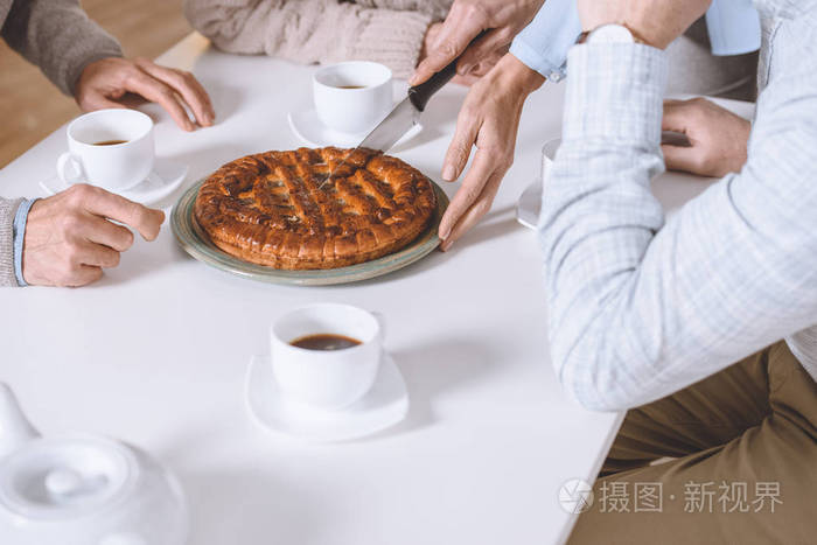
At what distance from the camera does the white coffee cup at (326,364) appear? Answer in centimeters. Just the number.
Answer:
102.6
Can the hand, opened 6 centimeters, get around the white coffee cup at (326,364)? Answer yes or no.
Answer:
No.
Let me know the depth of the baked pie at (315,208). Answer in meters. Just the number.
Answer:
1.314
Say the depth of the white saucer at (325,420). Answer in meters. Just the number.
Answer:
1.065
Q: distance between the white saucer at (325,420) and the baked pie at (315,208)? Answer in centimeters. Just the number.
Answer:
32.1
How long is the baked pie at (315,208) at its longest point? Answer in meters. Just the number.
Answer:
0.261
